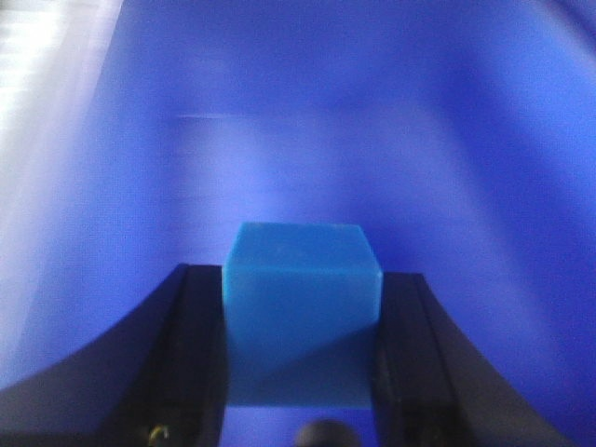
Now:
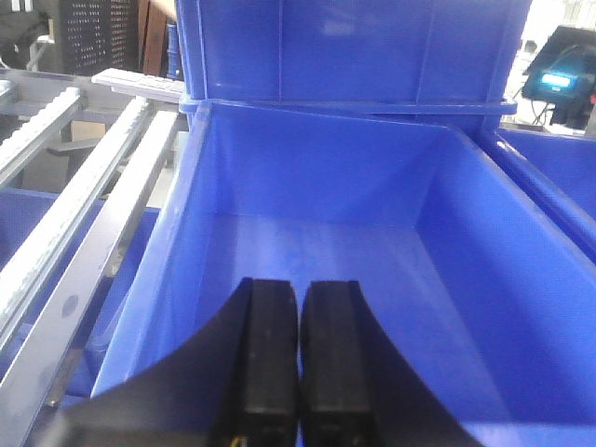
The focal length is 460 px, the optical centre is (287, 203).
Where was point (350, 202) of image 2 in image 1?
[344, 80]
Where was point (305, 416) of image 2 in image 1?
on the gripper
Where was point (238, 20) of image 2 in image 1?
out of view
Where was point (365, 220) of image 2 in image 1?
[366, 100]
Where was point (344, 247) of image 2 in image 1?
[341, 145]
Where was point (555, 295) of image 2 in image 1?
out of view
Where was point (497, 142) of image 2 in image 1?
out of view
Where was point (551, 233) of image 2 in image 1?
out of view
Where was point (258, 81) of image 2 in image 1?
out of view
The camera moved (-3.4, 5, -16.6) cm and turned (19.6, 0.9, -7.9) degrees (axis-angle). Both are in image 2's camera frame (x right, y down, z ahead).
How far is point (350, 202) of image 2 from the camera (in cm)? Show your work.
In image 1: (344, 80)
Lens distortion: small
Corrected for the turn = (344, 80) rotated by (-19.6, -0.9, 7.9) degrees = (340, 248)
Disparity in y = 248 - 202 = 46 px
Pixels from centre = 248 - 203 = 45 px
Depth = (focal length × move down - pixels from centre × move ahead) / disparity = (460 × 5 - 45 × (-16.6)) / 46 = (2300 - (-747)) / 46 = 3047 / 46 = 66.2 cm
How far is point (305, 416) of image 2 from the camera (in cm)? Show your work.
In image 1: it moves with the camera, so can't triangulate
Depth ≈ 7.6 cm
